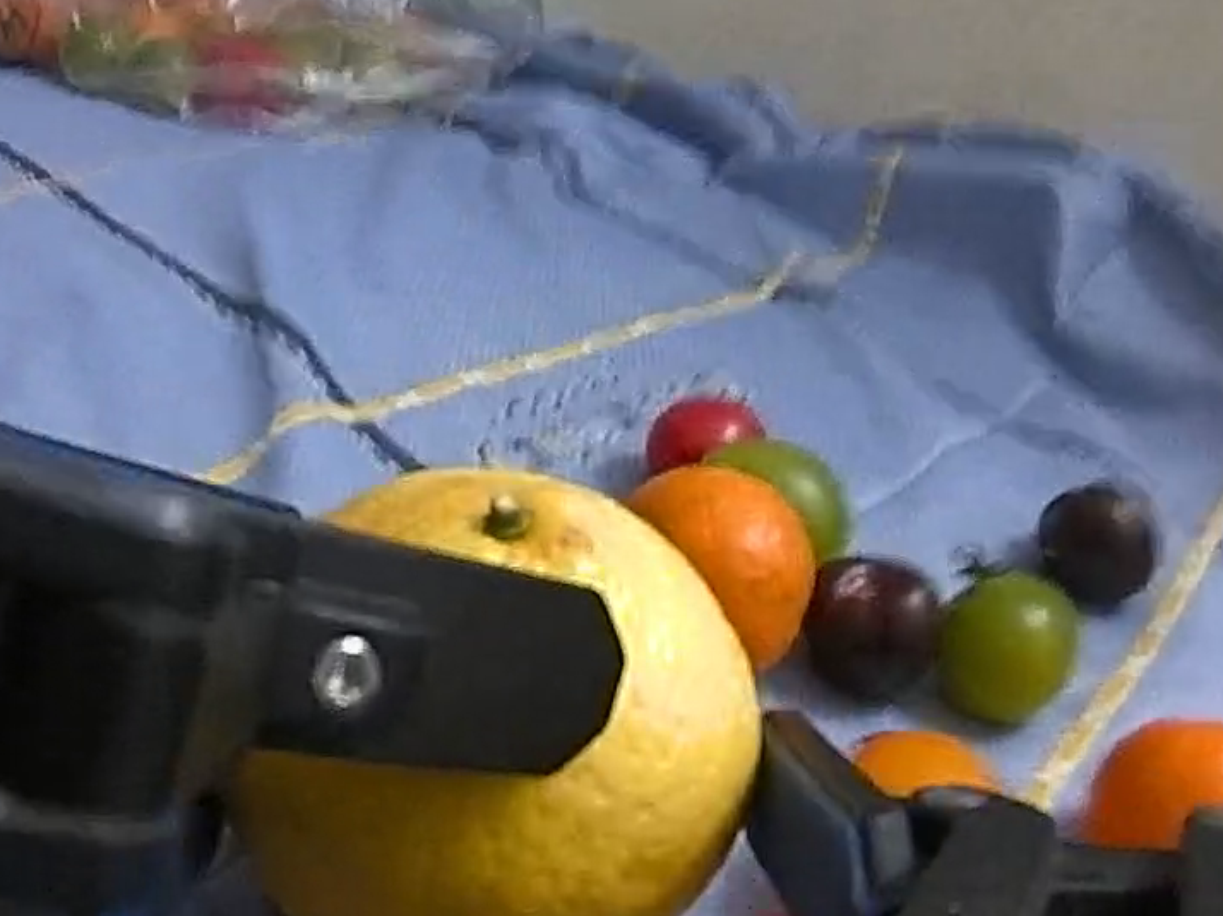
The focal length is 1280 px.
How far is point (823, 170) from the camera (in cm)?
43.6
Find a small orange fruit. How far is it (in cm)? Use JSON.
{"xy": [742, 535], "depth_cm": 20.4}
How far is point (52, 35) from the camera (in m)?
0.464
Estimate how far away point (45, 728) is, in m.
0.055
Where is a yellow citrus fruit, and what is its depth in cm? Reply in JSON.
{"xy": [466, 884], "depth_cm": 11.6}
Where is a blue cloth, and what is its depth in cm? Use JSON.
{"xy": [989, 319], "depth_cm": 38.8}
